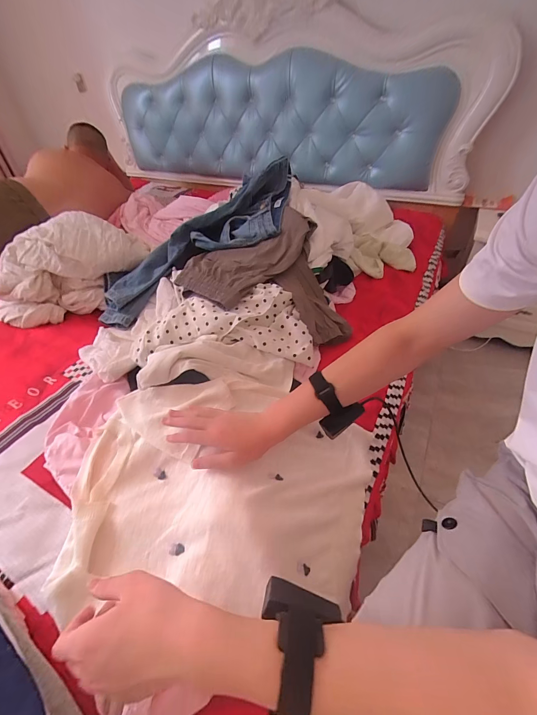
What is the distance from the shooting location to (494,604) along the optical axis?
0.293m

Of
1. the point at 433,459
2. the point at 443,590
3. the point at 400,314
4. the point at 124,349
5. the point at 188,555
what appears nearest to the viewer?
the point at 443,590

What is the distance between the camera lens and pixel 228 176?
1.731 metres

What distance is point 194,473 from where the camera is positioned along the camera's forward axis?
490 mm

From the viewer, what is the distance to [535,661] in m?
0.217

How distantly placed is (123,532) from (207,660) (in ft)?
0.890

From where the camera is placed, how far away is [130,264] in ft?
3.006

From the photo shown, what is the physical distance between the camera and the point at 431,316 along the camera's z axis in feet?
1.299

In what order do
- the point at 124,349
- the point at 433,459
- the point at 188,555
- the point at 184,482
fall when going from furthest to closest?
the point at 433,459 → the point at 124,349 → the point at 184,482 → the point at 188,555

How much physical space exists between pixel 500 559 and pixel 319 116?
1495mm

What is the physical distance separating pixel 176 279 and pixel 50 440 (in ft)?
1.454

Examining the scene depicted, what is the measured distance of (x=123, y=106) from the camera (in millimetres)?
1789

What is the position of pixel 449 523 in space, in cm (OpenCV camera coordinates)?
(20.9, 19.2, 36.4)

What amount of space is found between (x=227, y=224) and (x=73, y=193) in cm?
107.7

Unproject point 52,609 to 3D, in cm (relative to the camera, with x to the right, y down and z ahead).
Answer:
(-26.5, 31.0, 38.6)

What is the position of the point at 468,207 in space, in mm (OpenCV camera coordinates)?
(849, -636, 1336)

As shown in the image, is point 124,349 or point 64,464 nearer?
point 64,464

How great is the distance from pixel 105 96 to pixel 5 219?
128.7cm

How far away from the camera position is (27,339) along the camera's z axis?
850 millimetres

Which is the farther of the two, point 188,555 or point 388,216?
point 388,216

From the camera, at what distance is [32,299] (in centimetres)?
88.2

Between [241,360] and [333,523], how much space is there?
1.092 ft

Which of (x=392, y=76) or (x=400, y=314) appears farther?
(x=392, y=76)
